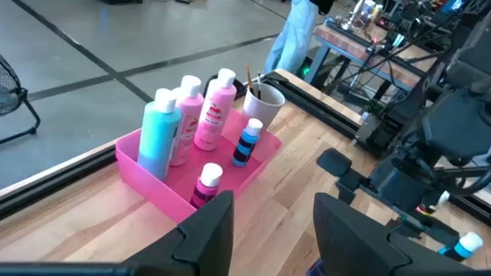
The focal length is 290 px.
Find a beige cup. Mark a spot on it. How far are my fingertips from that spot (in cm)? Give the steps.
Where the fingertips would meet: at (275, 210), depth ≈ 11.0 cm
Beige cup: at (261, 108), depth ≈ 58.2 cm
Forward = object depth − fingertip depth = 58.2 − 11.0 = 47.2 cm
Right of the fingertips ≈ 1.6 cm
Down from the fingertips ≈ -12.1 cm
Straight-line distance = √(forward² + right² + down²) = √(47.2² + 1.6² + (-12.1)²) = 48.8 cm
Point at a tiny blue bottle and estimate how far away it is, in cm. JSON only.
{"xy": [249, 135], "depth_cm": 52.6}
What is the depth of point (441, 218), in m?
0.68
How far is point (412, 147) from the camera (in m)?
0.35
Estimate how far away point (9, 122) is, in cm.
150.9
